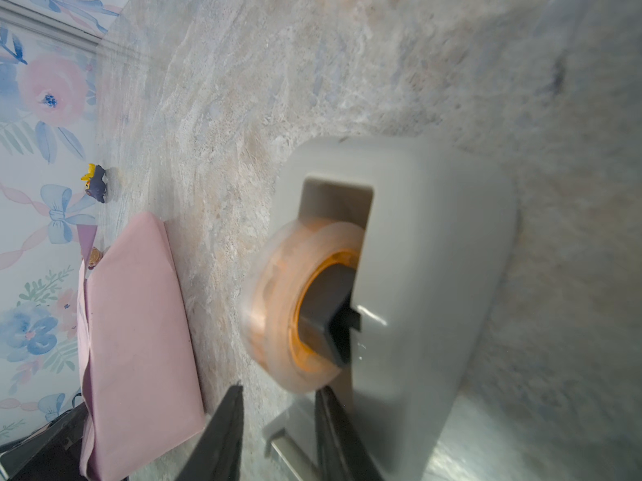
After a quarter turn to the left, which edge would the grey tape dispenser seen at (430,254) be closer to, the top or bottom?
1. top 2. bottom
1.
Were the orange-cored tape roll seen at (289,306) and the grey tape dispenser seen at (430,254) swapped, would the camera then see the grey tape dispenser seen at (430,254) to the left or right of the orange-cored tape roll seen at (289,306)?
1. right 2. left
2.
